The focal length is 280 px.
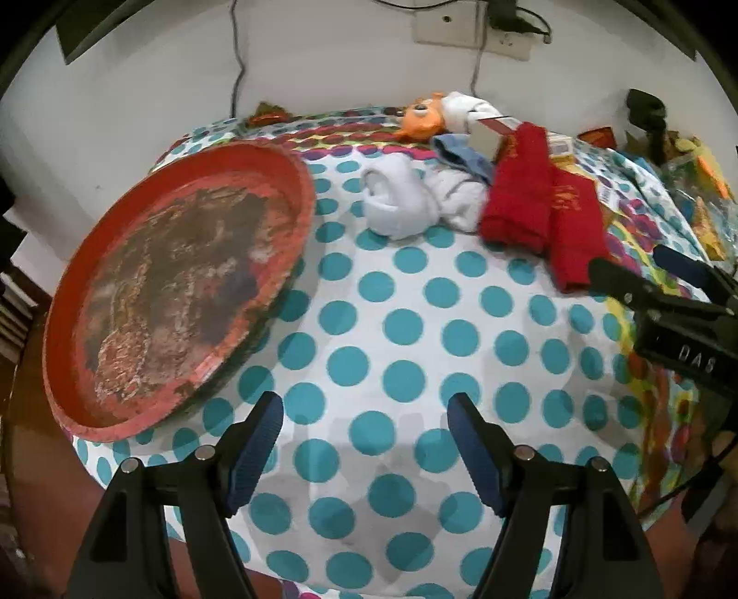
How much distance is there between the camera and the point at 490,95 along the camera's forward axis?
0.293 metres

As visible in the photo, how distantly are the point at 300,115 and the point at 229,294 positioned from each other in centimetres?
33.2

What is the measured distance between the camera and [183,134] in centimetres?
35.1

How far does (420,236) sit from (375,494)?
174 millimetres

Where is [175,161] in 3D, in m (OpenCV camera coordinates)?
(-0.232, -0.192, 0.252)

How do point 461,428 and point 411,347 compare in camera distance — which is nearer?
point 461,428

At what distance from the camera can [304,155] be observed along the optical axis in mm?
276

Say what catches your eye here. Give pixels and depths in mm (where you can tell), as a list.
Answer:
- polka-dot cloth (401, 323): 170 mm
- orange toy (420, 115): 242 mm
- worn round red tray (295, 194)

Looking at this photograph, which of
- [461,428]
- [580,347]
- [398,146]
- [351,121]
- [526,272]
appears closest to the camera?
[461,428]

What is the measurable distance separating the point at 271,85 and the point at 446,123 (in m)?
0.271

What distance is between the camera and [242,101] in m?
0.319

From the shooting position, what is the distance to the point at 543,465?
61mm

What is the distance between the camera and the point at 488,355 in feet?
0.510

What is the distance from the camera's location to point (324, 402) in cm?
15.0

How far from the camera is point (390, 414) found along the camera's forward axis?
144 mm

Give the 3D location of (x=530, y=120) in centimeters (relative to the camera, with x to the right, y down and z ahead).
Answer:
(26.5, -31.6, 31.2)

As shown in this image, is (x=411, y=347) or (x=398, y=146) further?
(x=398, y=146)

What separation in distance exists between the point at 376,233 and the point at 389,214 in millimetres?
25
